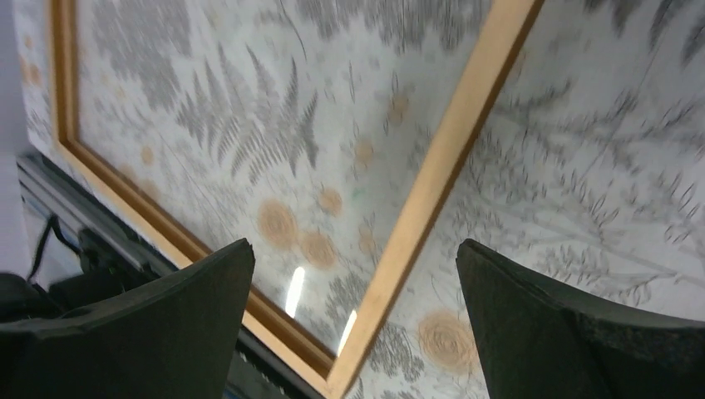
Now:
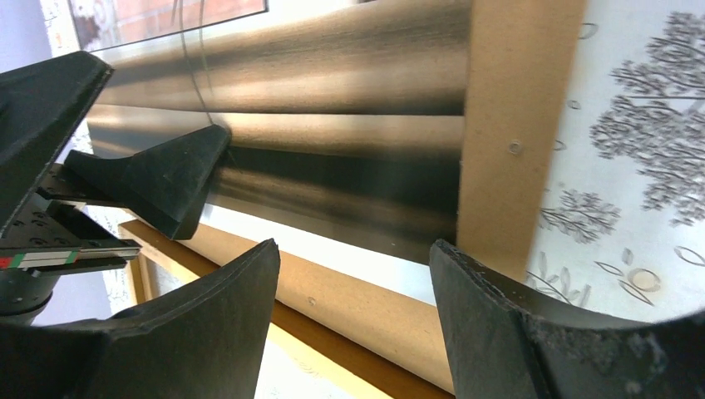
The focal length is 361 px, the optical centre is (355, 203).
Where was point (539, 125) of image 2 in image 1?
out of view
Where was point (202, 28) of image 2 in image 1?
out of view
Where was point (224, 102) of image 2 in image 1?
out of view
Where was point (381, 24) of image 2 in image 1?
out of view
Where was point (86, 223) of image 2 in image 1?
out of view
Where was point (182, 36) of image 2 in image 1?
out of view
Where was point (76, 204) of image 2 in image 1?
out of view
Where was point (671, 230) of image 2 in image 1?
out of view
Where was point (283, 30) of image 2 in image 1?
out of view
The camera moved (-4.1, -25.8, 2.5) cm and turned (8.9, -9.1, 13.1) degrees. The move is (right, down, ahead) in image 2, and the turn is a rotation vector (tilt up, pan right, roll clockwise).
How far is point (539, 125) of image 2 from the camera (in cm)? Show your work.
Match in image 1: out of view, so can't triangulate
Depth ≈ 11.7 cm
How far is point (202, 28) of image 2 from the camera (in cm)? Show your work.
Match in image 1: out of view, so can't triangulate
Depth ≈ 21.4 cm
